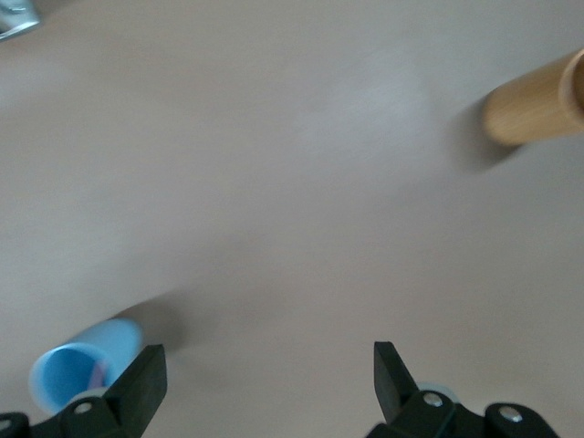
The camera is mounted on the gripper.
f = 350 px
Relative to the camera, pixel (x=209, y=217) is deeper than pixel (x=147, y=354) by 32.0 centimeters.
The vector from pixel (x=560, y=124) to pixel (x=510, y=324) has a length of 28.5 centimeters.
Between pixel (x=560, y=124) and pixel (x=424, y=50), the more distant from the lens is pixel (x=424, y=50).
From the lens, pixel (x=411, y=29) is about 44.1 centimeters away.
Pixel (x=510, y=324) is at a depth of 49.4 centimeters.
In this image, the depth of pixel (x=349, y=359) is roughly 48.9 centimeters.
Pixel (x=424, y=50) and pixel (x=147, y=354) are 46.5 centimeters apart.
